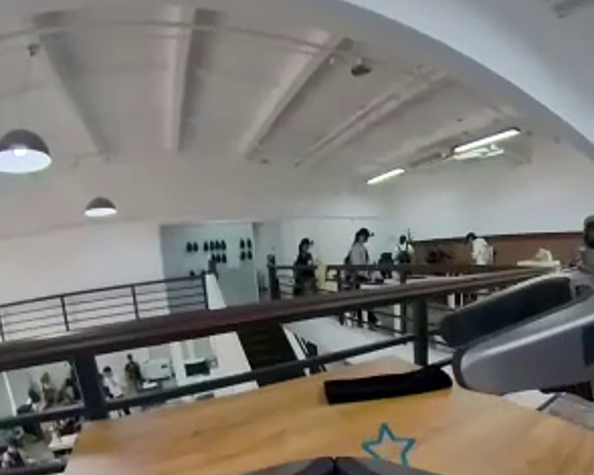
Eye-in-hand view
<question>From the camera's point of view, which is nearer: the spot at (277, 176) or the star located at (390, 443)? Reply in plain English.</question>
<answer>Out of the spot at (277, 176) and the star located at (390, 443), closest to the camera is the star located at (390, 443).</answer>
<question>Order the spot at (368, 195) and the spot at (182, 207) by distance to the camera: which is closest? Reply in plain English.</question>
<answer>Of the spot at (182, 207) and the spot at (368, 195), the one nearer the lens is the spot at (182, 207).</answer>
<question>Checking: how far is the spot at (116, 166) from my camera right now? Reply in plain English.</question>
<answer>The distance from the camera to the spot at (116, 166) is 5.36 m.</answer>
